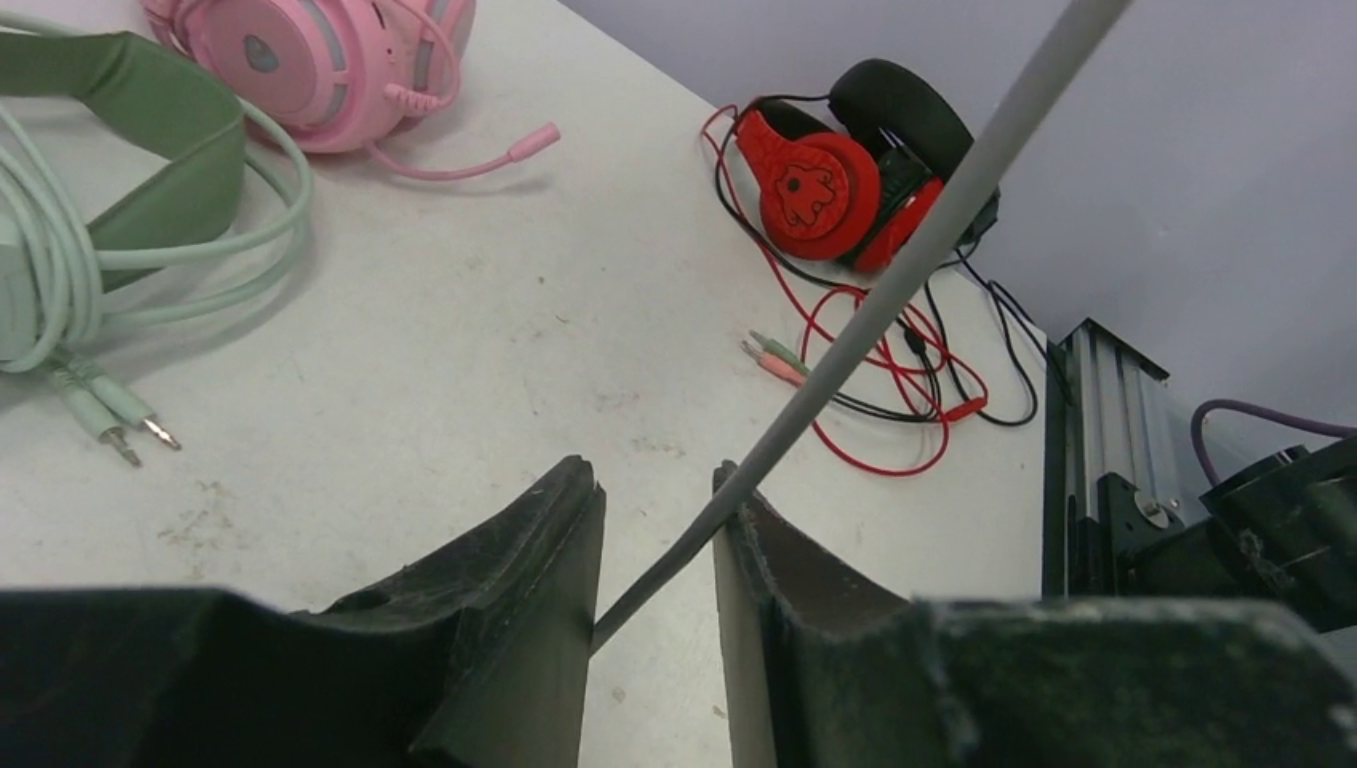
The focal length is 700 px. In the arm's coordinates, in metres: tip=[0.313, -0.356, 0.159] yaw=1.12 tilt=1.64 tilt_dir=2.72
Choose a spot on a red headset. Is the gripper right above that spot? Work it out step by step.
Red headset: pixel (850, 184)
Spot straight below the gripper: (494, 693)
Gap right in the picture ≈ 0.155 m
Gap up in the picture ≈ 0.324 m
Picture right, in the arm's axes = (cos(yaw), sin(yaw)) = (cos(1.12), sin(1.12)) = (0.436, 0.900)
Picture up, in the arm's axes = (-sin(yaw), cos(yaw)) = (-0.900, 0.436)
Move = gap right × picture right + gap up × picture up = 0.155 × (0.436, 0.900) + 0.324 × (-0.900, 0.436) = (-0.224, 0.281) m
New position = tip + move = (0.313, -0.356) + (-0.224, 0.281) = (0.089, -0.075) m
Length of the move = √((-0.224)² + 0.281²) = 0.359 m
Lined up (within 0.02 m)? 0.359 ≥ 0.02, so no
